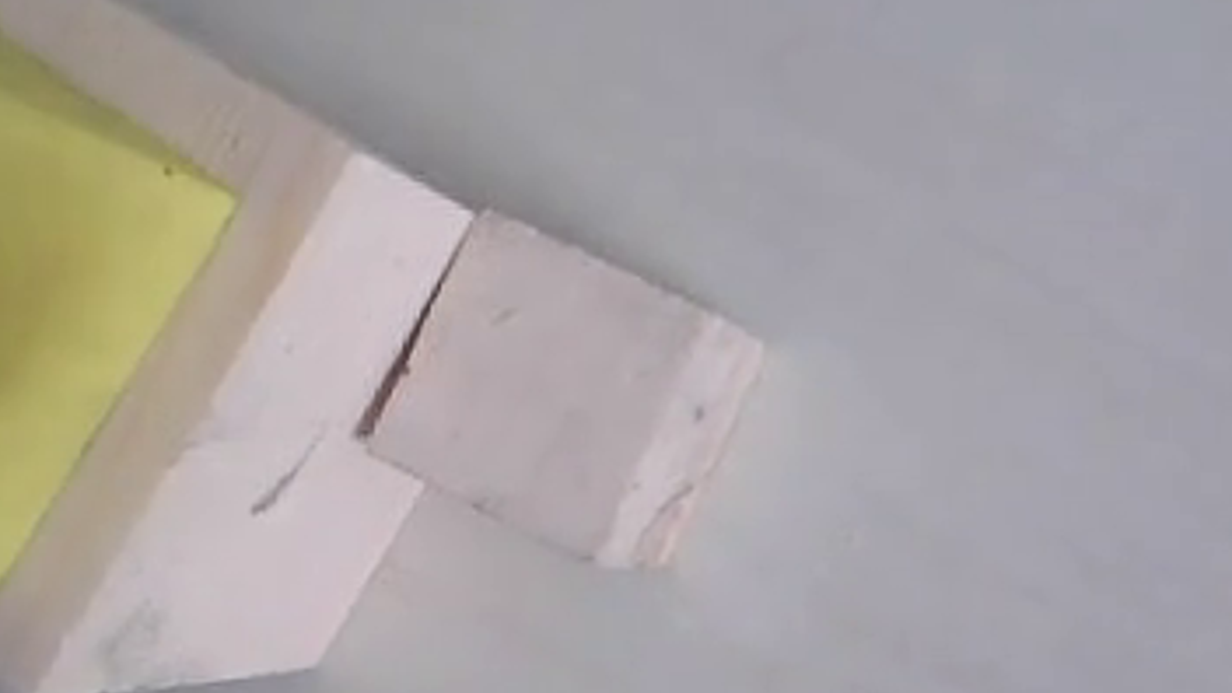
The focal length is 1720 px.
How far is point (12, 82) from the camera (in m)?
0.173
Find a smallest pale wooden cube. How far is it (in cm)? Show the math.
Pixel: (565, 397)
Endpoints: (506, 519), (628, 275)
Size in pixels = √((628 − 506)² + (519 − 275)²) = 273 px
Real size ≈ 3.8 cm
Distance from the camera = focal length × real size ÷ size in pixels = 1720 × 3.8 ÷ 273 = 23.9 cm
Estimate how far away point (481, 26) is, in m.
0.291
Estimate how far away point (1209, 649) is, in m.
0.250
